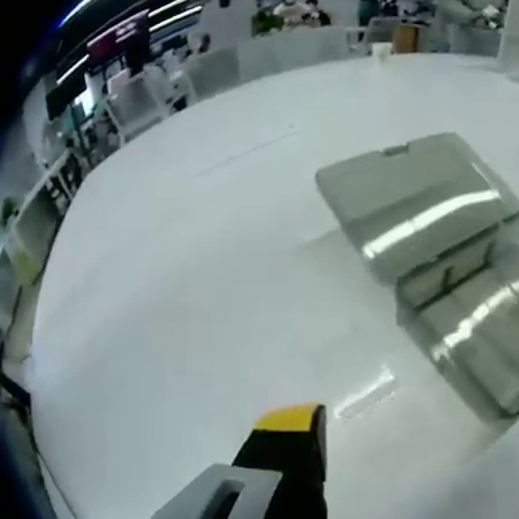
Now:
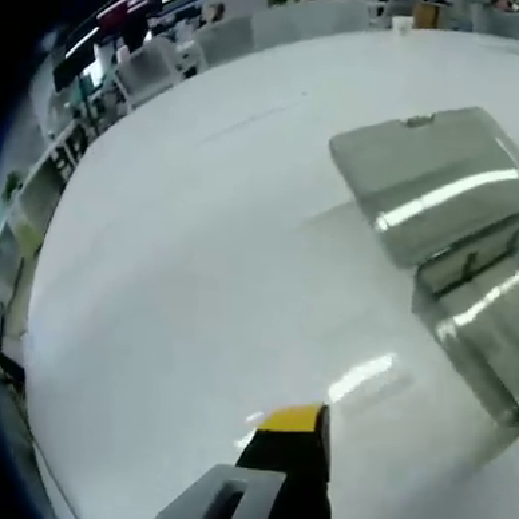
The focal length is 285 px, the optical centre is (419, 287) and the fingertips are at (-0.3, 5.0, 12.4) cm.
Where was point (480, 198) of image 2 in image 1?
[459, 218]
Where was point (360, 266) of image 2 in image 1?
[348, 288]
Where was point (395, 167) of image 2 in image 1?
[376, 195]
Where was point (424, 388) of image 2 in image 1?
[412, 394]
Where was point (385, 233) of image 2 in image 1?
[372, 256]
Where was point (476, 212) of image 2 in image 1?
[454, 230]
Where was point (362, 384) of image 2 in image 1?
[351, 395]
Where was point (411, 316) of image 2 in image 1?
[396, 329]
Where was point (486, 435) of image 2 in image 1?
[473, 435]
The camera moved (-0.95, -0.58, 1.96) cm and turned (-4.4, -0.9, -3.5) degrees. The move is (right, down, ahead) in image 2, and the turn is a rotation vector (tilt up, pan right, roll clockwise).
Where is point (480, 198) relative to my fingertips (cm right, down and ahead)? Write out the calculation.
In image 1: (459, 218)
Lens distortion: too large to triangulate
Depth ≈ 21.9 cm
Right of the camera ≈ 4.9 cm
Down from the camera ≈ -7.1 cm
From the fingertips = (right, down, depth) − fingertips = (4.9, -7.1, 21.9) − (-0.3, 5.0, 12.4) = (5.2, -12.1, 9.5) cm
Would the fingertips close on that exact spot? no
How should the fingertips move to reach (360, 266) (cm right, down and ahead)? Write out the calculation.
In image 1: (348, 288)
Lens distortion: small
With the camera's turn undone = (348, 288) rotated by (4.4, 0.9, 3.5) degrees = (353, 262)
Parallax in x = 353 − 360 = -7 px, too small to triangulate
Depth ≈ 21.9 cm
Right of the camera = (x − centre x) × depth ÷ focal length = (360 − 419) × 21.9 ÷ 285 = -4.5 cm
Down from the camera = (y − centre y) × depth ÷ focal length = (266 − 287) × 21.9 ÷ 285 = -1.6 cm
From the fingertips = (right, down, depth) − fingertips = (-4.5, -1.6, 21.9) − (-0.3, 5.0, 12.4) = (-4.2, -6.6, 9.5) cm
Would the fingertips close on that exact spot? no
